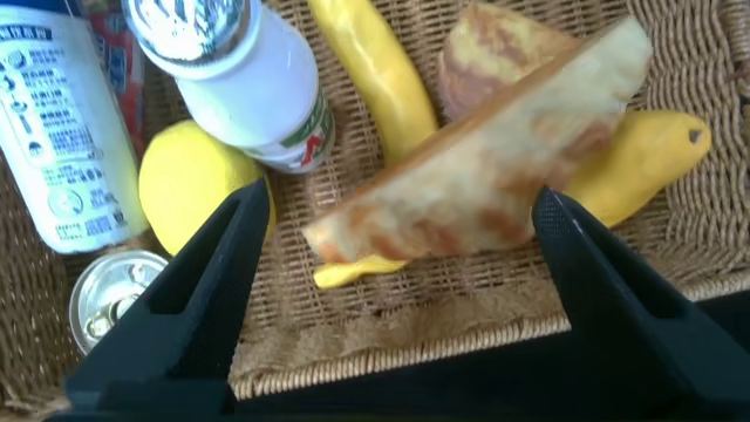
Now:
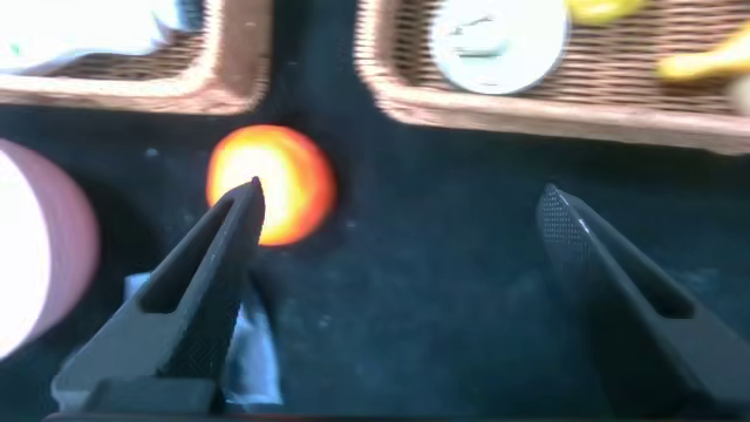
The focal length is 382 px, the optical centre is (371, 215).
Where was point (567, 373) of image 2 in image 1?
out of view
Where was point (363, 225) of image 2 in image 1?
out of view
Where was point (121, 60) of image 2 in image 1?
out of view
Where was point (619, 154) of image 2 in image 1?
hidden
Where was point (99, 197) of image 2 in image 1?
out of view
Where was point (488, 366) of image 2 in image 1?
out of view
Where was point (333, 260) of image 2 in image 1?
out of view
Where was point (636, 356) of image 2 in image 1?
on the gripper
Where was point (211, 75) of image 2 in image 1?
out of view
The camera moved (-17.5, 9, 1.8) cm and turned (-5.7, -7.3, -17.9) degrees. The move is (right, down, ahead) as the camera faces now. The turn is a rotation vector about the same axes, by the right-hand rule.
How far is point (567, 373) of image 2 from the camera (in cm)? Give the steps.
In image 1: out of view, so can't triangulate
Depth by eye ≈ 25.3 cm
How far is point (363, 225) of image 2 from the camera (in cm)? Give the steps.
In image 1: out of view, so can't triangulate
Depth by eye ≈ 26.5 cm
